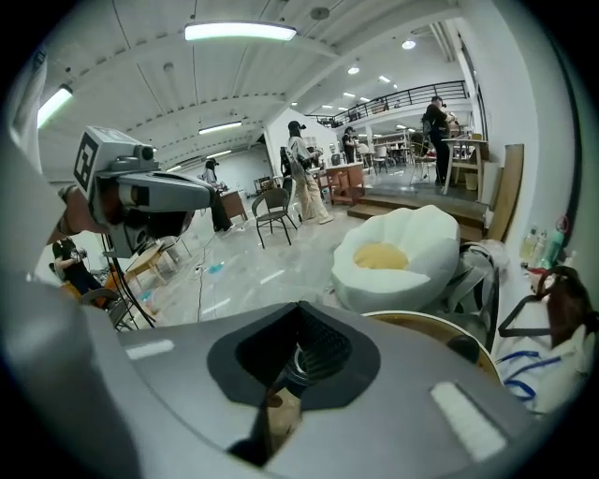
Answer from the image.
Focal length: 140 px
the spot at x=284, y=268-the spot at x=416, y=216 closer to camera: spot at x=416, y=216
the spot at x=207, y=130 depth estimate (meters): 2.82
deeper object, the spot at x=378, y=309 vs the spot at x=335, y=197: spot at x=335, y=197
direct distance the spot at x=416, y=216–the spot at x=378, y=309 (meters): 0.72
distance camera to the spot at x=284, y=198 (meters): 1.96
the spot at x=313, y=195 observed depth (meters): 2.20
